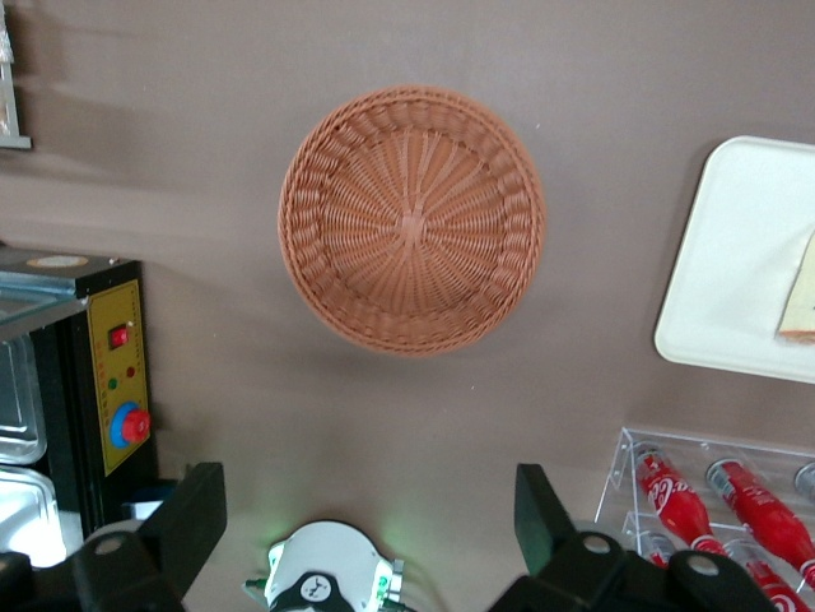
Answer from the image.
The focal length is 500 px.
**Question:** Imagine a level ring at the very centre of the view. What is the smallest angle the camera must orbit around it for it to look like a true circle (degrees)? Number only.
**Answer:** 17

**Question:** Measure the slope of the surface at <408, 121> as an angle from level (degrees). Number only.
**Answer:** 51

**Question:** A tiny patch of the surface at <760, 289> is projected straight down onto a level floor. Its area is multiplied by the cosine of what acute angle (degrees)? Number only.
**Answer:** 0

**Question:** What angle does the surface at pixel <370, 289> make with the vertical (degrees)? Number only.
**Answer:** 88

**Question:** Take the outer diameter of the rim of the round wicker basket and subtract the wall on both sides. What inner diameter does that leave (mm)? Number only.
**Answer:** 276

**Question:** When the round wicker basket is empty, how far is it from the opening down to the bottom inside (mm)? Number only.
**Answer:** 45

